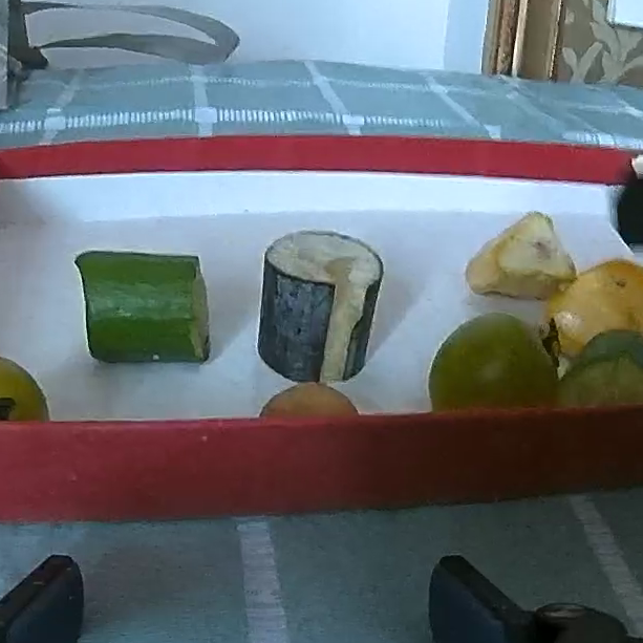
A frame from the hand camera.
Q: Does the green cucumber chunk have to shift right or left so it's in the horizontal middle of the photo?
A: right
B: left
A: A
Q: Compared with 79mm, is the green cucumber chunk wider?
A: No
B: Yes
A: A
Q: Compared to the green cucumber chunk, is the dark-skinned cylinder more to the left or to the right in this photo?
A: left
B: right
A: B
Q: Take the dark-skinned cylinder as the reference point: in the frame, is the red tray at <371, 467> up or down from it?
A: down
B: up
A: A
